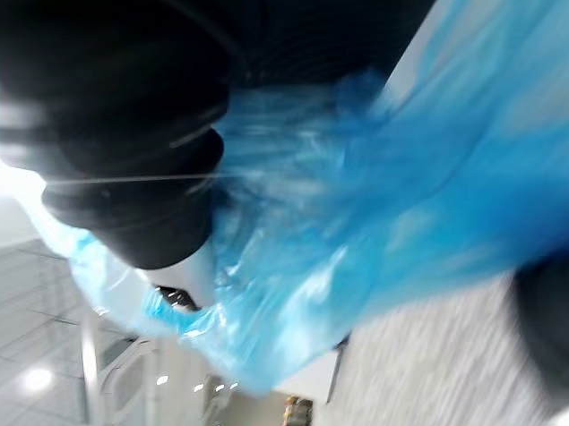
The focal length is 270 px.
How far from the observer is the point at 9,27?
0.085 metres

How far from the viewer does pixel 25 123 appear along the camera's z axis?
10.5 centimetres

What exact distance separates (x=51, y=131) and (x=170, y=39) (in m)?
0.061

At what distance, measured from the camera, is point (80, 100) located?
104 millimetres

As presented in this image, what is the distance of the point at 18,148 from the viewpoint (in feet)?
0.367

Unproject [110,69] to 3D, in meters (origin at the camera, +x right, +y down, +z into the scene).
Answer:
(-0.065, -0.053, 0.101)

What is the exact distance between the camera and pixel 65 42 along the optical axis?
0.300 feet

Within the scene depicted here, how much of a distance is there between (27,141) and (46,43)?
4.4cm

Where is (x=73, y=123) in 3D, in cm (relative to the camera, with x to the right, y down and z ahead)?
(-8.6, -3.7, 11.0)

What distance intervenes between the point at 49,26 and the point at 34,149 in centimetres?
5.3

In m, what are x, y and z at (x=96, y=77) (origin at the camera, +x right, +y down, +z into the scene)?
(-0.070, -0.050, 0.101)

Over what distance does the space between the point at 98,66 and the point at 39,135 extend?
41 millimetres

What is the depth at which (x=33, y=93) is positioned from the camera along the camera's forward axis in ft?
0.320

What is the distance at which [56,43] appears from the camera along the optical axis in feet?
0.297

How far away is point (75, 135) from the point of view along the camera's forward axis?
11.3 cm

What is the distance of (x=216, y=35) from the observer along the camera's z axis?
0.392ft
